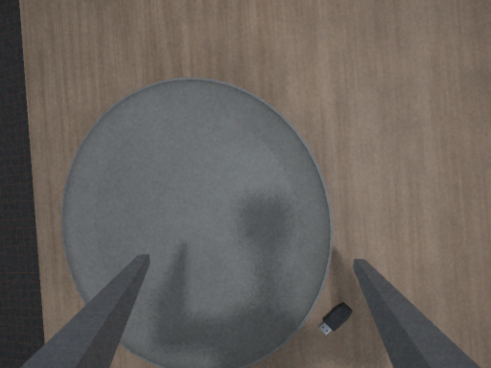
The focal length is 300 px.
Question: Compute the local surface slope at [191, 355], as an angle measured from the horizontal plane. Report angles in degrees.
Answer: 23

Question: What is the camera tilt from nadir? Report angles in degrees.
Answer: 16

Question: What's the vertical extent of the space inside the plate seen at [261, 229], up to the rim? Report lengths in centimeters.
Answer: 1.4

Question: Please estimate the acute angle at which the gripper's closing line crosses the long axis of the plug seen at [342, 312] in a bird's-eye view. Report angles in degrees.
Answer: 50

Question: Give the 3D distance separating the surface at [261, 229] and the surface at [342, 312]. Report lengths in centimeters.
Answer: 8.8

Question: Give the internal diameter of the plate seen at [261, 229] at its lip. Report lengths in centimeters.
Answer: 24.4

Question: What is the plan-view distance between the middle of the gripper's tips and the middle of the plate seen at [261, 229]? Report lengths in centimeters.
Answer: 8.3

